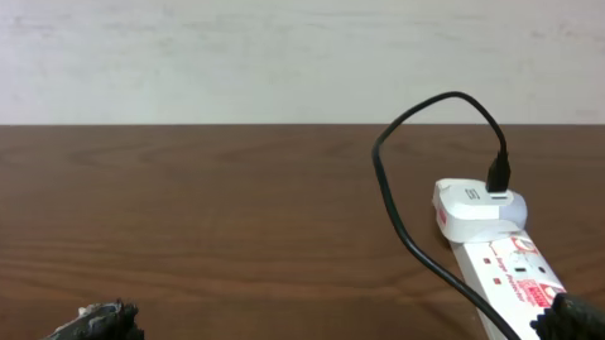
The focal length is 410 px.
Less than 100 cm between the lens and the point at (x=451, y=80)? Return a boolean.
True

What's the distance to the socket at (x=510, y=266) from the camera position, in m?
It's 0.296 m away.

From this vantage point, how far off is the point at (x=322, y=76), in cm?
Somewhere near 59.1 cm.

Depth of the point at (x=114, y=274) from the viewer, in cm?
I'd say 35.6 cm.

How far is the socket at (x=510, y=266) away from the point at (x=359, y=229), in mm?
Somewhere around 141 mm.

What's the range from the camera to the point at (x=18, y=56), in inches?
That's 23.8 in.

